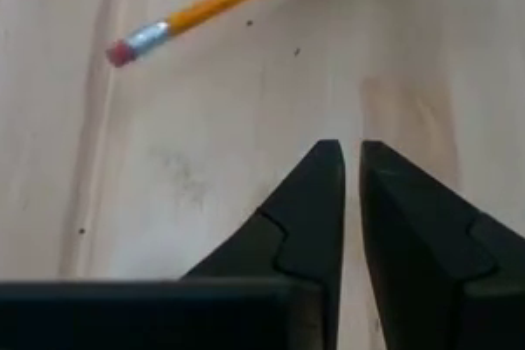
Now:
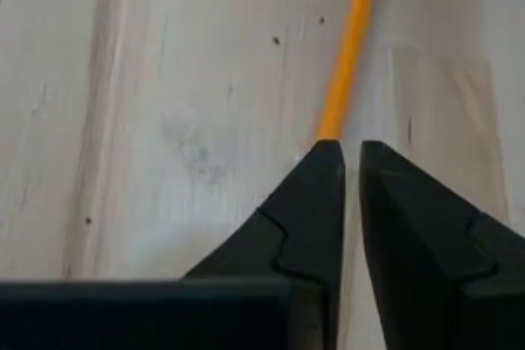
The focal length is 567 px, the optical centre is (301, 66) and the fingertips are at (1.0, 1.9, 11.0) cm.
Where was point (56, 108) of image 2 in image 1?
[54, 130]
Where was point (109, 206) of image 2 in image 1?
[100, 218]
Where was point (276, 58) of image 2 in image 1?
[255, 86]
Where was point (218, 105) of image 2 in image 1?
[201, 127]
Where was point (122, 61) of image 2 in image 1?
[115, 89]
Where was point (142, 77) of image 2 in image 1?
[132, 103]
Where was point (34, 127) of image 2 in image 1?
[33, 148]
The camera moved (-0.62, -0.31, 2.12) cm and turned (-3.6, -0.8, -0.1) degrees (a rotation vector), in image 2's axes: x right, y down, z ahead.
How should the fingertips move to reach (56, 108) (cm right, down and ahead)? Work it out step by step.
Same point in image 1: (54, 130)
Lens distortion: small
With the camera's turn undone = (54, 130) rotated by (3.6, 0.8, 0.1) degrees = (65, 93)
Shift in y = 93 - 108 = -15 px
Pixels from centre = 93 - 66 = 27 px
Depth = (focal length * move down - pixels from centre * move ahead) / shift = (567 * (-0.31) - 27 * 2.12) / (-15) = (-175.77 - 57.24) / (-15) = -233.01 / (-15) = 15.5 cm
Right of the camera = (x - centre x) * depth / focal length = (56 - 301) * 15.5 / 567 = -6.7 cm
Down from the camera = (y - centre y) * depth / focal length = (108 - 66) * 15.5 / 567 = 1.1 cm
From the fingertips = (right, down, depth) - fingertips = (-6.7, 1.1, 15.5) - (1.0, 1.9, 11.0) = (-7.7, -0.8, 4.5) cm
Between the fingers? no
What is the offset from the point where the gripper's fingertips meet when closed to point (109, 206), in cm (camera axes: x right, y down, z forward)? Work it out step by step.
Same point in image 1: (100, 218)
Lens distortion: small
With the camera's turn undone = (100, 218) rotated by (3.6, 0.8, 0.1) degrees = (111, 179)
Shift in y = 179 - 206 = -27 px
Pixels from centre = 179 - 66 = 113 px
Depth = (focal length * move down - pixels from centre * move ahead) / shift = (567 * (-0.31) - 113 * 2.12) / (-27) = (-175.77 - 239.56) / (-27) = -415.33 / (-27) = 15.4 cm
Right of the camera = (x - centre x) * depth / focal length = (109 - 301) * 15.4 / 567 = -5.2 cm
Down from the camera = (y - centre y) * depth / focal length = (206 - 66) * 15.4 / 567 = 3.8 cm
From the fingertips = (right, down, depth) - fingertips = (-5.2, 3.8, 15.4) - (1.0, 1.9, 11.0) = (-6.2, 1.9, 4.4) cm
Between the fingers? no
